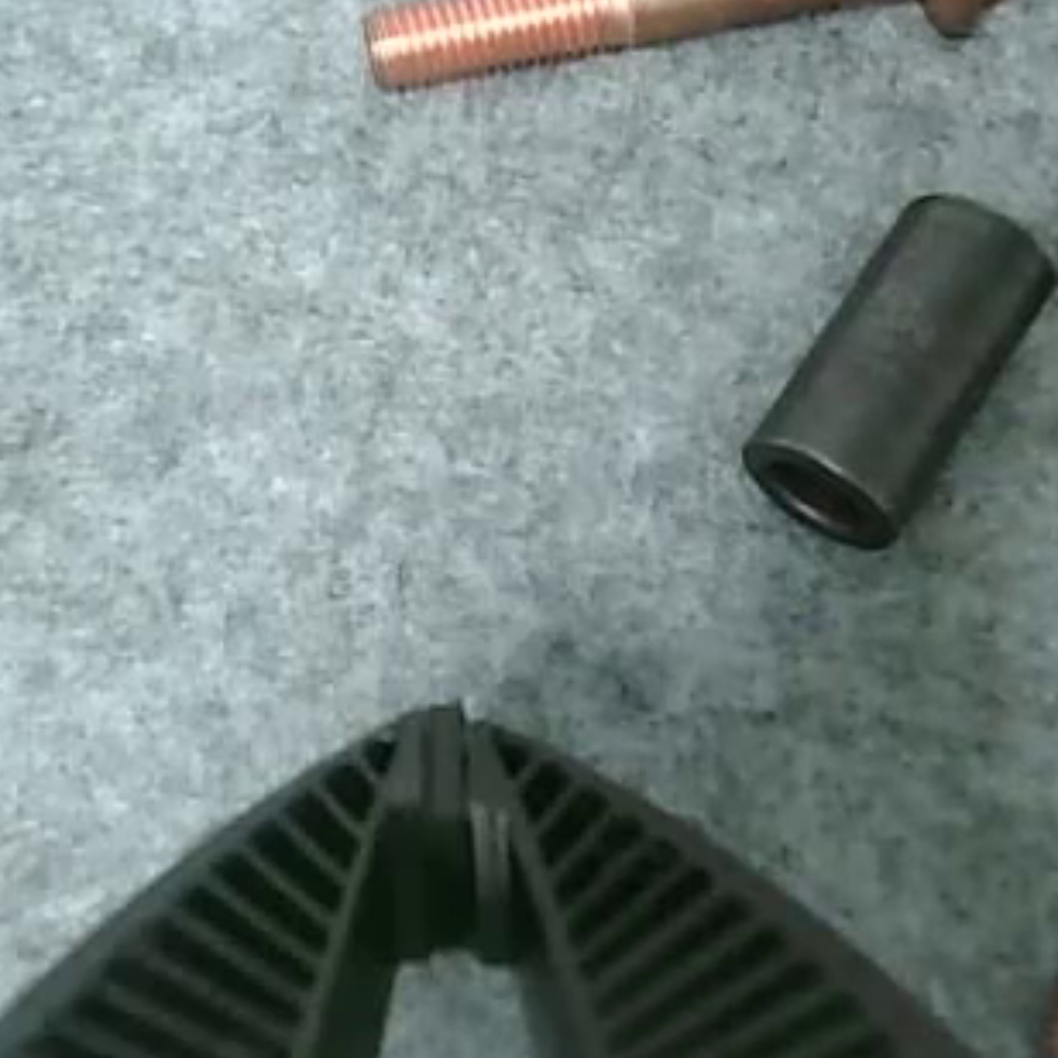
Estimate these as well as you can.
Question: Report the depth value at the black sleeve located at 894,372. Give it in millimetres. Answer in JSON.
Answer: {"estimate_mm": 154}

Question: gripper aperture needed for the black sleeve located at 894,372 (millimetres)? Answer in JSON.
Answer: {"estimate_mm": 18}

